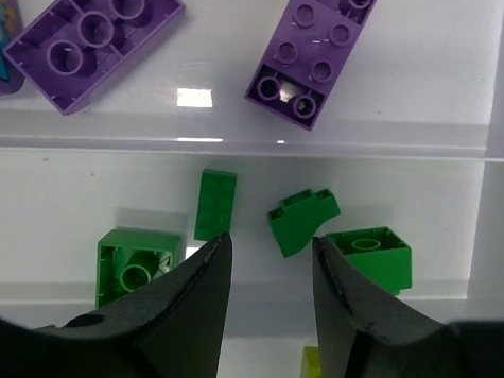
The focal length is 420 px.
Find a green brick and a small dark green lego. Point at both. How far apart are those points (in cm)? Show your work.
Green brick: pixel (375, 250), depth ≈ 18.2 cm
Small dark green lego: pixel (134, 257), depth ≈ 18.1 cm
Offset across the image ≈ 10.5 cm
Depth offset = 18.2 − 18.1 = 0.1 cm
Straight-line distance = √(offset across the image² + depth offset²) = √(10.5² + 0.1²) = 10.5 cm
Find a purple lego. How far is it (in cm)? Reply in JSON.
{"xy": [122, 2], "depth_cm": 16.1}
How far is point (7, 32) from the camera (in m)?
0.16
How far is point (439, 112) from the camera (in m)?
0.20
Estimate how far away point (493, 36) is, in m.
0.19
